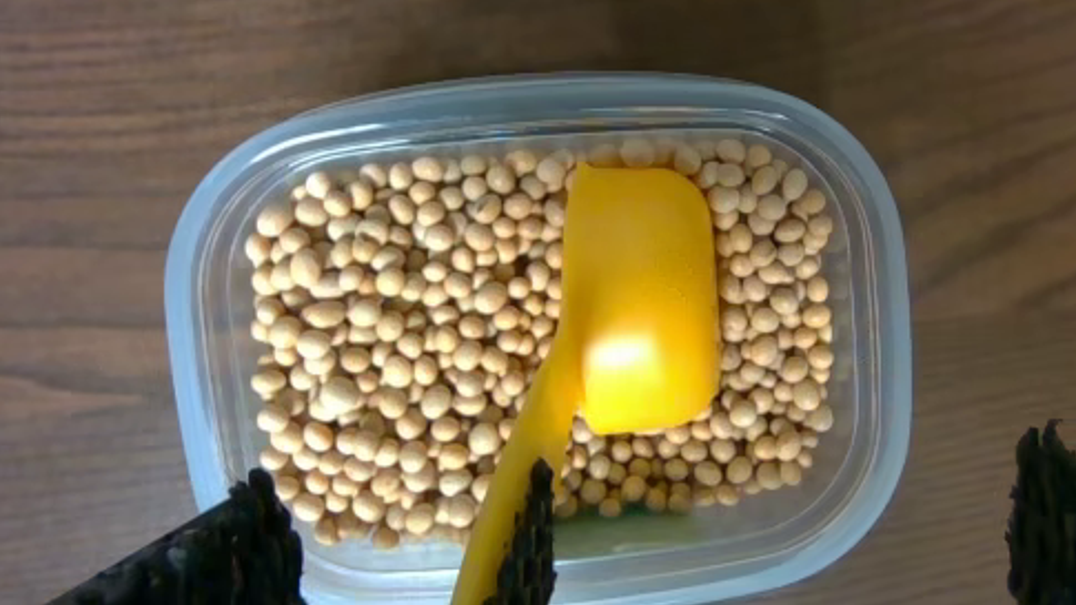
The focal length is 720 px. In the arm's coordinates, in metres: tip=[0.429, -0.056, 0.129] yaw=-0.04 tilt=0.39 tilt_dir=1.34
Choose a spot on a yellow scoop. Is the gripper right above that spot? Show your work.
Yellow scoop: pixel (631, 362)
Going straight down, the gripper lands at: (612, 419)
Gap right in the image ≈ 0.003 m
Gap up in the image ≈ 0.013 m
Image right, in the arm's axes = (cos(yaw), sin(yaw)) = (cos(-0.04), sin(-0.04)) = (0.999, -0.040)
Image up, in the arm's axes = (-sin(yaw), cos(yaw)) = (0.040, 0.999)
Move = gap right × image right + gap up × image up = 0.003 × (0.999, -0.040) + 0.013 × (0.040, 0.999) = (0.004, 0.013) m
Goal = tip + move = (0.429, -0.056) + (0.004, 0.013) = (0.433, -0.043) m
Distance to move = √(0.004² + 0.013²) = 0.014 m
Lined up (within 0.02 m)? 0.014 < 0.02, so yes
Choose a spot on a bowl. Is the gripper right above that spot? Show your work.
Bowl: pixel (642, 564)
Going straight down, the gripper lands at: (612, 419)
Gap right in the image ≈ 0.008 m
Gap up in the image ≈ -0.038 m
Image right, in the arm's axes = (cos(yaw), sin(yaw)) = (cos(-0.04), sin(-0.04)) = (0.999, -0.040)
Image up, in the arm's axes = (-sin(yaw), cos(yaw)) = (0.040, 0.999)
Move = gap right × image right + gap up × image up = 0.008 × (0.999, -0.040) + (-0.038) × (0.040, 0.999) = (0.006, -0.038) m
Goal = tip + move = (0.429, -0.056) + (0.006, -0.038) = (0.435, -0.094) m
Distance to move = √(0.006² + (-0.038)²) = 0.038 m
Lined up (within 0.02 m)? 0.038 ≥ 0.02, so no
